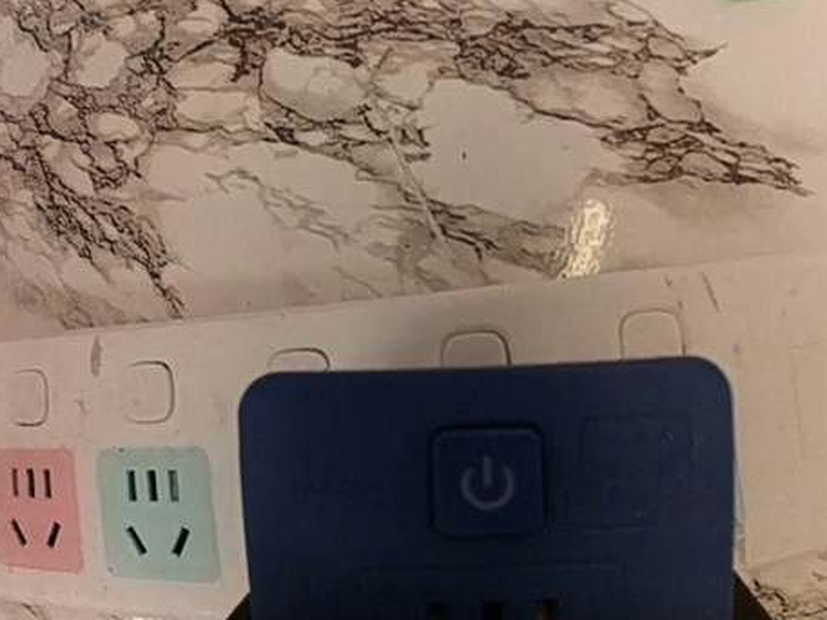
How wide is the power button from the gripper's point of view?
A. 2.3 centimetres
B. 1.2 centimetres
B
Could you figure out which of the white power strip and the power button is farther away?
A. the white power strip
B. the power button
A
